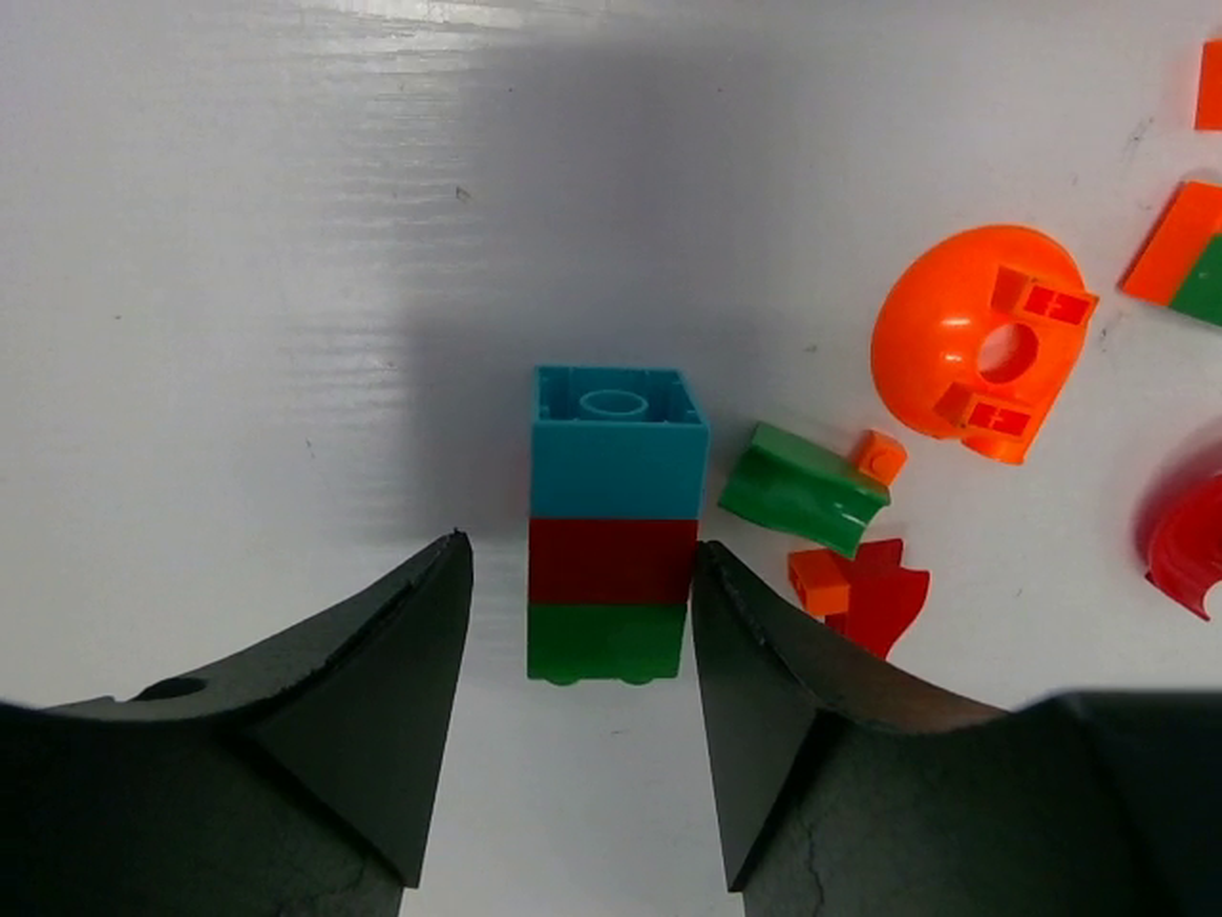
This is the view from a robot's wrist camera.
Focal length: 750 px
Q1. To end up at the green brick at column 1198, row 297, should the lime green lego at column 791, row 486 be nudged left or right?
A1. right

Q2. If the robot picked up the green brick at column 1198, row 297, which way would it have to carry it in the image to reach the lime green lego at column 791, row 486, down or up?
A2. down

